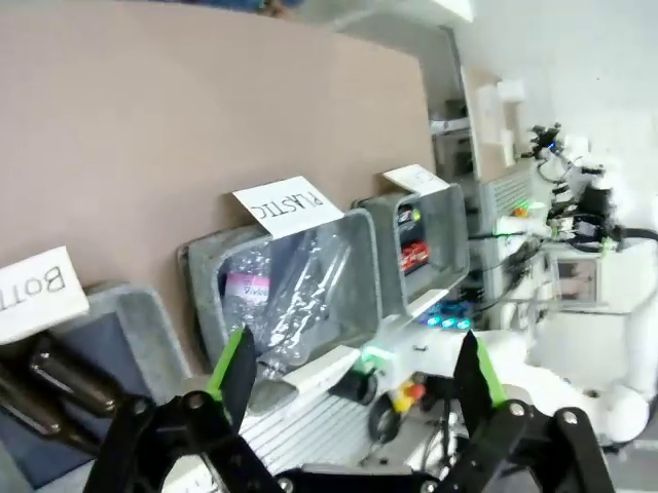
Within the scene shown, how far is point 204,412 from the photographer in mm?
93

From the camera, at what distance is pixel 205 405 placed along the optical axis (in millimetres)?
95

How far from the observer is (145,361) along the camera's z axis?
1.204 ft

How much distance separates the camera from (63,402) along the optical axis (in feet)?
1.003

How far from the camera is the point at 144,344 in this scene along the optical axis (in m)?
0.359
